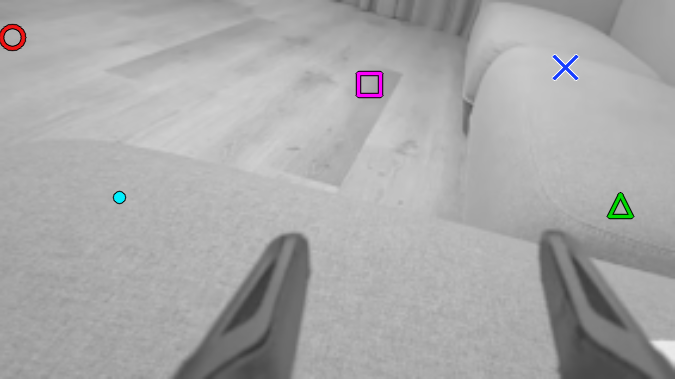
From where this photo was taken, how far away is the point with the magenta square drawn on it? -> 209 centimetres
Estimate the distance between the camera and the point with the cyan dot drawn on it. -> 38 centimetres
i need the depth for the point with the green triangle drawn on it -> 61 centimetres
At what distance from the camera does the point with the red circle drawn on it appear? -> 173 centimetres
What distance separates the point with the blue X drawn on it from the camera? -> 124 centimetres
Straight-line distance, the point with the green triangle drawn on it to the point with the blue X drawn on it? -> 72 centimetres
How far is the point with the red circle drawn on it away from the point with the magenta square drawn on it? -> 106 centimetres
